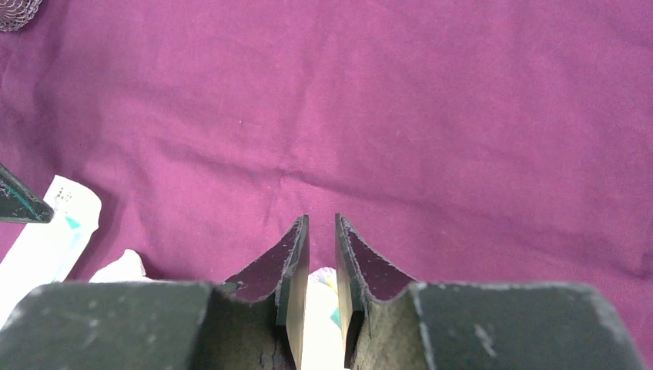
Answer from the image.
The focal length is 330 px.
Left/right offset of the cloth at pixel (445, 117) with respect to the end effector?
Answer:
Right by 92 mm
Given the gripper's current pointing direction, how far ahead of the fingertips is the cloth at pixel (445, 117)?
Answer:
About 116 mm
